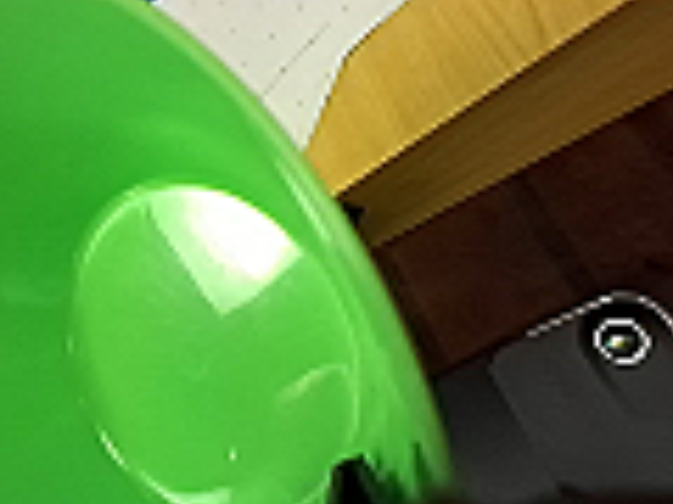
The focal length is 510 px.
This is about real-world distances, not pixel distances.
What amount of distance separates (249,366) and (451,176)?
0.615ft

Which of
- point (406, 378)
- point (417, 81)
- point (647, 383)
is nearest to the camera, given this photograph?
point (406, 378)

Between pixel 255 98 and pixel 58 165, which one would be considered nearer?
pixel 255 98

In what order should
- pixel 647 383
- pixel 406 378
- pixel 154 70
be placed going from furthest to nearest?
pixel 647 383
pixel 154 70
pixel 406 378

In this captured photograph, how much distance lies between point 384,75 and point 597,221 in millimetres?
778

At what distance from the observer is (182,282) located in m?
0.159

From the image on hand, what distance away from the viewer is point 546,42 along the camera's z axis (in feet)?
0.663

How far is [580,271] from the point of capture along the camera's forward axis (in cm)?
92.1

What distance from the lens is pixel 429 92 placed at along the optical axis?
9.21 inches

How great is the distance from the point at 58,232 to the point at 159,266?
3.8 centimetres

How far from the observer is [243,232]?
151 millimetres

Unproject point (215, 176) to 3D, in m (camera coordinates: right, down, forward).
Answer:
(-0.035, -0.022, 0.144)

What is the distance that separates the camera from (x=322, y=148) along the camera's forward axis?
275 millimetres

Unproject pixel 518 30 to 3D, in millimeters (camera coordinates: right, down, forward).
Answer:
(72, -88, 209)

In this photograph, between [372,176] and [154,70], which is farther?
[372,176]

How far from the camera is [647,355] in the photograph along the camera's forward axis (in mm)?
607

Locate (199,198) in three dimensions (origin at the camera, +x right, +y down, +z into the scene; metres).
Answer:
(-0.042, -0.016, 0.154)

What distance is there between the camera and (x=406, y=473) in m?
0.101

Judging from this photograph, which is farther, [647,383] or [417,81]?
[647,383]

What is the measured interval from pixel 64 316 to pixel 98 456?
51 millimetres

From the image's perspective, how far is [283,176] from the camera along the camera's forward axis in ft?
0.294

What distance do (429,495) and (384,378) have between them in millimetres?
22

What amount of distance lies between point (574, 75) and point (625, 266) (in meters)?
0.759
